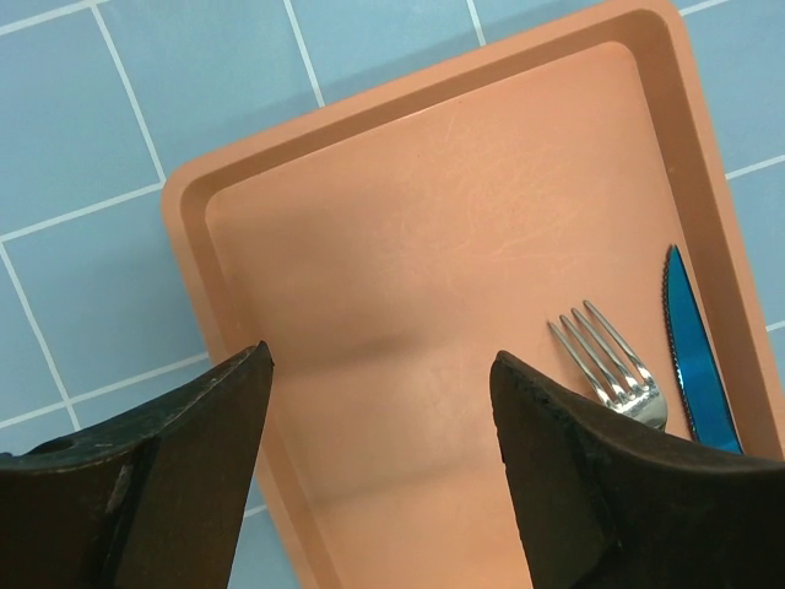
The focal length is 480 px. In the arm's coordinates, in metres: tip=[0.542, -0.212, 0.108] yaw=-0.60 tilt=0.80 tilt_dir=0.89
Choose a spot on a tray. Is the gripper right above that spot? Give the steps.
Tray: pixel (396, 236)
Spot straight below the gripper: (367, 323)
Gap right in the picture ≈ 0.014 m
Gap up in the picture ≈ 0.042 m
Picture right, in the arm's axes = (cos(yaw), sin(yaw)) = (cos(-0.60), sin(-0.60)) = (0.825, -0.565)
Picture up, in the arm's axes = (-sin(yaw), cos(yaw)) = (0.565, 0.825)
Move = gap right * picture right + gap up * picture up = 0.014 * (0.825, -0.565) + 0.042 * (0.565, 0.825) = (0.035, 0.027) m
New position = tip + move = (0.542, -0.212) + (0.035, 0.027) = (0.577, -0.185) m
Length of the move = sqrt(0.035^2 + 0.027^2) = 0.044 m
Lined up (within 0.02 m)? 0.044 >= 0.02, so no
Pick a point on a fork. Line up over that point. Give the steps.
Fork: pixel (639, 401)
Spot straight below the gripper: (367, 323)
Gap right in the picture ≈ 0.123 m
Gap up in the picture ≈ -0.033 m
Picture right, in the arm's axes = (cos(yaw), sin(yaw)) = (cos(-0.60), sin(-0.60)) = (0.825, -0.565)
Picture up, in the arm's axes = (-sin(yaw), cos(yaw)) = (0.565, 0.825)
Move = gap right * picture right + gap up * picture up = 0.123 * (0.825, -0.565) + (-0.033) * (0.565, 0.825) = (0.083, -0.097) m
New position = tip + move = (0.542, -0.212) + (0.083, -0.097) = (0.625, -0.309) m
Length of the move = sqrt(0.083^2 + (-0.097)^2) = 0.128 m
Lined up to begin with (within 0.02 m)? 0.128 >= 0.02, so no
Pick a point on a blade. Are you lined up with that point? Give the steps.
Blade: pixel (707, 410)
Spot straight below the gripper: (367, 323)
Gap right in the picture ≈ 0.164 m
Gap up in the picture ≈ -0.041 m
Picture right, in the arm's axes = (cos(yaw), sin(yaw)) = (cos(-0.60), sin(-0.60)) = (0.825, -0.565)
Picture up, in the arm's axes = (-sin(yaw), cos(yaw)) = (0.565, 0.825)
Move = gap right * picture right + gap up * picture up = 0.164 * (0.825, -0.565) + (-0.041) * (0.565, 0.825) = (0.112, -0.126) m
New position = tip + move = (0.542, -0.212) + (0.112, -0.126) = (0.654, -0.338) m
Length of the move = sqrt(0.112^2 + (-0.126)^2) = 0.169 m
Lined up (within 0.02 m)? 0.169 >= 0.02, so no
